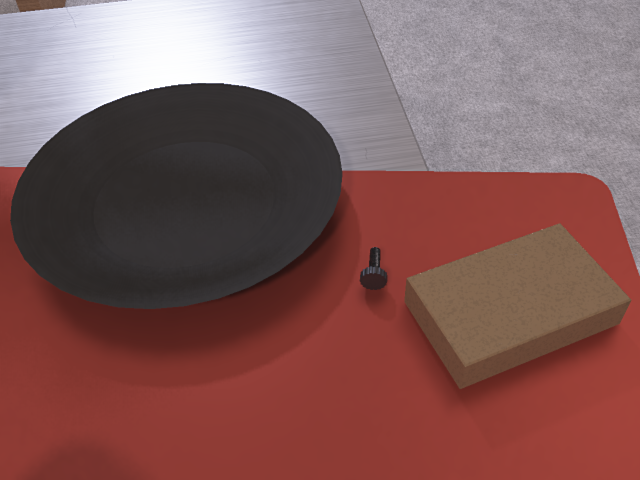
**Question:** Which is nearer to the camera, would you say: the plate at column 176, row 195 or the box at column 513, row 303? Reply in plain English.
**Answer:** Comparing the plate at column 176, row 195 and the box at column 513, row 303, the smaller distance from the camera belongs to the box.

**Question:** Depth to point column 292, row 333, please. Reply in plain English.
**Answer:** The distance from the camera to point column 292, row 333 is 341 millimetres.

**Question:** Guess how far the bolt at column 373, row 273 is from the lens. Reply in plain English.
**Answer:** From the viewpoint of this photo, the bolt at column 373, row 273 is 348 millimetres away.

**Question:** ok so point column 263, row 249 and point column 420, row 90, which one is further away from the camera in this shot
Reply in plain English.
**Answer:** Checking point column 263, row 249 against point column 420, row 90, the farther from the camera turns out to be point column 420, row 90.

